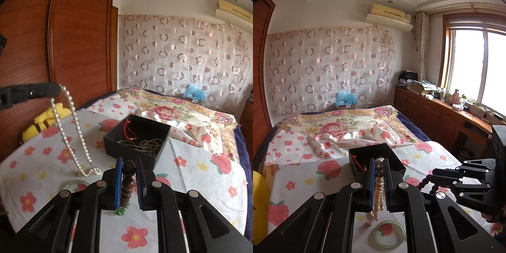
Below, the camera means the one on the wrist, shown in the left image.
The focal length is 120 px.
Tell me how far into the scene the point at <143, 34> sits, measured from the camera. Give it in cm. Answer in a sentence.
The distance between the lens and the point at <143, 34> is 162.6 centimeters.
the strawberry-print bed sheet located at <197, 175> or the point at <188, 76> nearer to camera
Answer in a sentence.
Of the strawberry-print bed sheet located at <197, 175> and the point at <188, 76>, the one in front from the camera's view is the strawberry-print bed sheet located at <197, 175>.
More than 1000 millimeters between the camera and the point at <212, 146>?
No
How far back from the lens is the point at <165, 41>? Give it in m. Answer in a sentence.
In camera coordinates, the point at <165, 41> has a depth of 1.534 meters.
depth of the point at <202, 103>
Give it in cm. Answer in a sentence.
The range from the camera to the point at <202, 103> is 161.1 centimeters.
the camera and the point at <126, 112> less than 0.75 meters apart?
No
